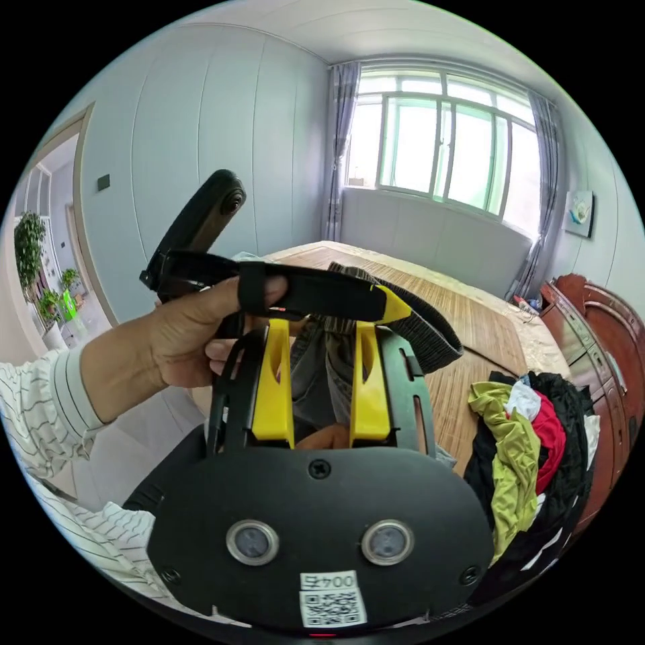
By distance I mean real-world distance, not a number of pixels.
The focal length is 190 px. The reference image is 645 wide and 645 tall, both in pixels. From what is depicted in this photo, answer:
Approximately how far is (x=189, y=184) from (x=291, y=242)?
1.414 meters

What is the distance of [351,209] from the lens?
2215 mm

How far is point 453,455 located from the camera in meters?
0.358

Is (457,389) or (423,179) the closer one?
(457,389)

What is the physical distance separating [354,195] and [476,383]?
2.480 m

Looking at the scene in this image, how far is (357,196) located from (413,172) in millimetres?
793

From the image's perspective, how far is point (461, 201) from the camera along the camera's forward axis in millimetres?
1473

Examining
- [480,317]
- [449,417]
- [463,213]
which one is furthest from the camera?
[463,213]

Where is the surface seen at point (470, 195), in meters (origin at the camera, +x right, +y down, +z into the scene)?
(1.604, -1.428, 1.370)

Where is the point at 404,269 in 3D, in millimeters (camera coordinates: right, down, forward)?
(623, -437, 1355)

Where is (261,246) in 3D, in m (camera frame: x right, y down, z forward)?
(-0.707, -0.886, 1.921)

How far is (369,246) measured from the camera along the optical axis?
90.49 inches

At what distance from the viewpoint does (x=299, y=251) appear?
1486mm

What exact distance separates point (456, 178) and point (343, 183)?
1.441 metres

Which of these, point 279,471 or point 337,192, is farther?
point 337,192

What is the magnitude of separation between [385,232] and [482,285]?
4.336 ft

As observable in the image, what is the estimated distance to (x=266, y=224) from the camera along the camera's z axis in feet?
6.054

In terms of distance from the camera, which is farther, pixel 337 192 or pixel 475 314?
pixel 337 192

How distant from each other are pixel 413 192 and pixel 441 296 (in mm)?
1561

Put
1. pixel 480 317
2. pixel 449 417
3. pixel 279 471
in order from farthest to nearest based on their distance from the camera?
pixel 480 317, pixel 449 417, pixel 279 471

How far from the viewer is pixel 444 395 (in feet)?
1.688

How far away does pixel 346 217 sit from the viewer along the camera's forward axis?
7.553ft

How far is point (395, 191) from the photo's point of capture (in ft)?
6.035
